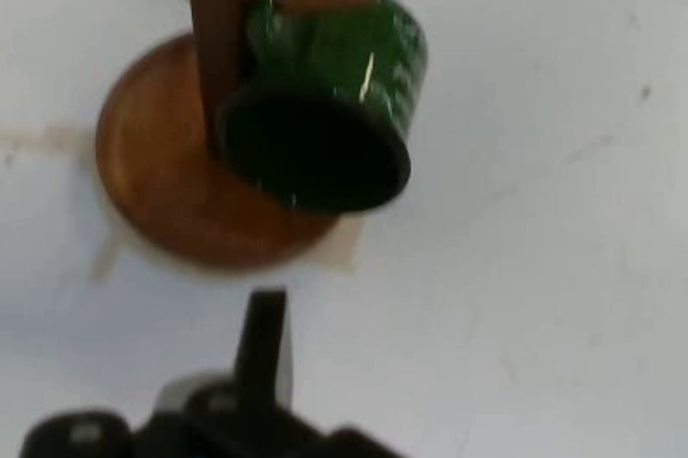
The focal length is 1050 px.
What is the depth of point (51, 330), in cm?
53.0
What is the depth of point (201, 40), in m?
0.47
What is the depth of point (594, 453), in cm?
50.1
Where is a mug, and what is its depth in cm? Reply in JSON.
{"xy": [314, 131], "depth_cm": 48.9}
